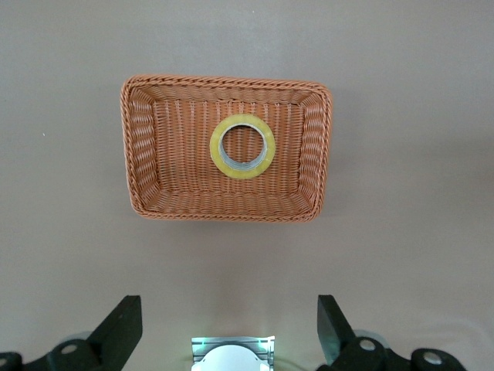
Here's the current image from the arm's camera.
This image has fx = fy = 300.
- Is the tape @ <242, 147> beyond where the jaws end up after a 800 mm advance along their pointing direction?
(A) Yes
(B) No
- (B) No
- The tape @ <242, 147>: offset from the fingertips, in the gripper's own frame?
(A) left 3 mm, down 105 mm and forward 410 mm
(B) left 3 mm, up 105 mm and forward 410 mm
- (B) left 3 mm, up 105 mm and forward 410 mm
